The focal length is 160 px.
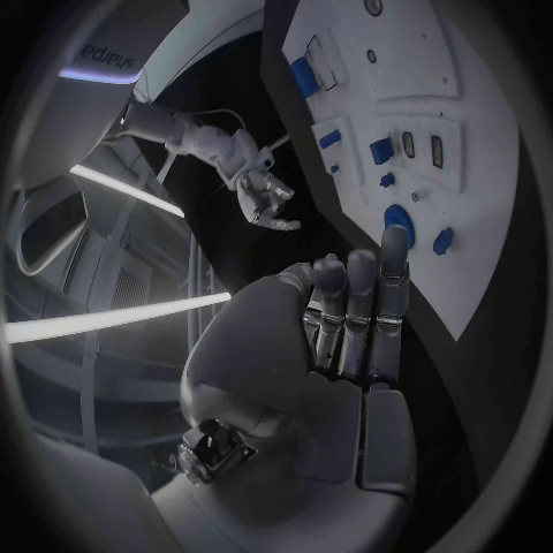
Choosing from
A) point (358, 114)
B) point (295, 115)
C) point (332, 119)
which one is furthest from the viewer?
point (295, 115)

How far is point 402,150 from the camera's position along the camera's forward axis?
0.119m

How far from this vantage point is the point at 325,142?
0.746ft

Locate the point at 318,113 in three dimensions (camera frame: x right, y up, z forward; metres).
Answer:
(0.092, 0.306, 0.282)

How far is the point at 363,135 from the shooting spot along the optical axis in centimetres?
18.3

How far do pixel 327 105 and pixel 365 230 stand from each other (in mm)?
244

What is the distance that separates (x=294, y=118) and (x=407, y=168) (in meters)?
0.513

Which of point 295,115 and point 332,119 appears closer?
point 332,119

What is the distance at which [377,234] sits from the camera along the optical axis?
0.969 feet

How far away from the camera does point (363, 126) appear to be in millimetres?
171

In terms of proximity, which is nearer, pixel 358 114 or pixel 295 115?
pixel 358 114

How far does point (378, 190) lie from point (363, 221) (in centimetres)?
11.9

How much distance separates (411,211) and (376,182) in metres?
0.082

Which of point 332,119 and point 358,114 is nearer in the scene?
point 358,114

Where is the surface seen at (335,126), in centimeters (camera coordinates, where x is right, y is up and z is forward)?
(10.4, 22.2, 22.5)

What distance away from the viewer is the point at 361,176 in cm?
24.2

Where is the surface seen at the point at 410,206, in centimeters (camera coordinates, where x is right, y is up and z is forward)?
(17.5, 7.6, 15.7)

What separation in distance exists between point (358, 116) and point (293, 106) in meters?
0.370

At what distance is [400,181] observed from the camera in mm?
157

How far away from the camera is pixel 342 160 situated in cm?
27.1

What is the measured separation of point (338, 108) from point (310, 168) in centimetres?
34.3

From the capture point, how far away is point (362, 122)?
0.169 metres

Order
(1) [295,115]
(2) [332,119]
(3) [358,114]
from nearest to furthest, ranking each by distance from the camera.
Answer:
(3) [358,114]
(2) [332,119]
(1) [295,115]
